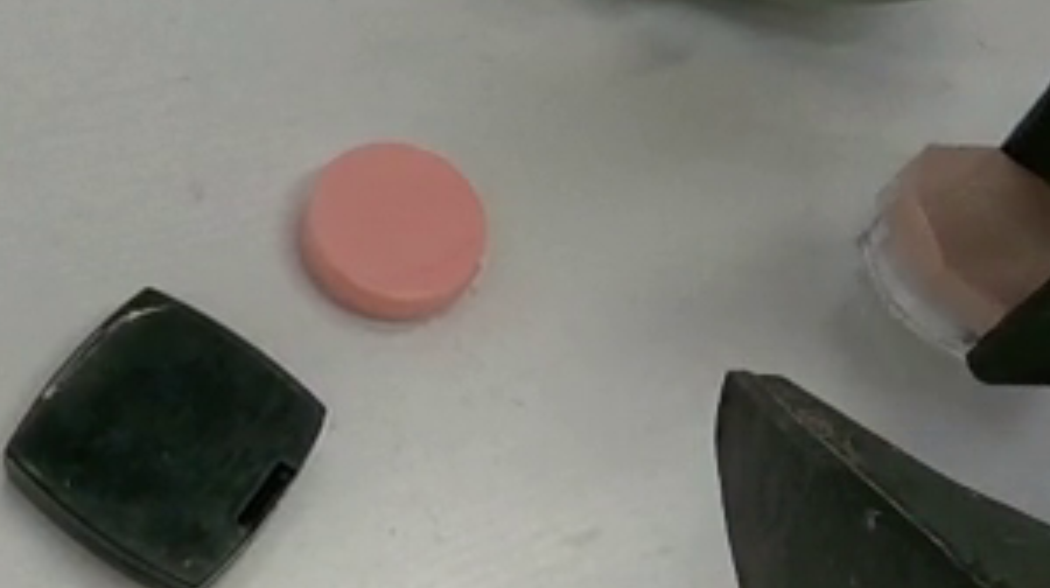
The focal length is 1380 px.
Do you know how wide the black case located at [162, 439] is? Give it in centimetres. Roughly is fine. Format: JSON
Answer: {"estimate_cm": 7}
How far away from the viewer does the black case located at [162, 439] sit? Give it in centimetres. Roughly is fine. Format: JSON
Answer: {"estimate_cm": 36}
